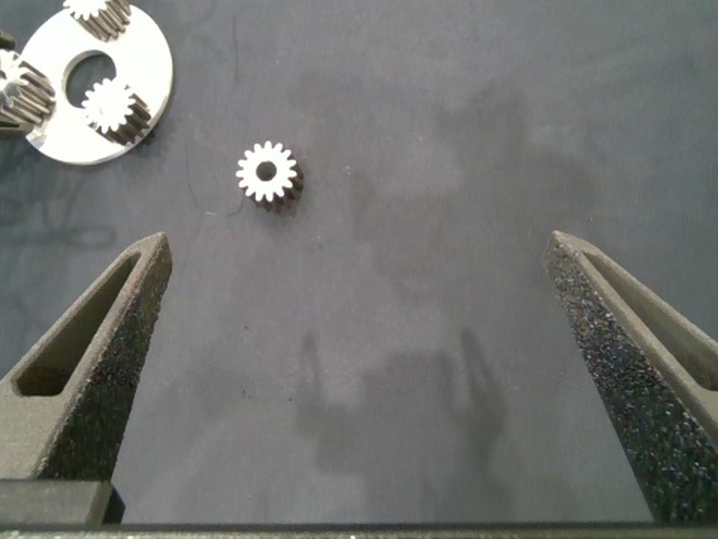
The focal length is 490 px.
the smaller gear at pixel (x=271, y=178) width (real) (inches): 1.5
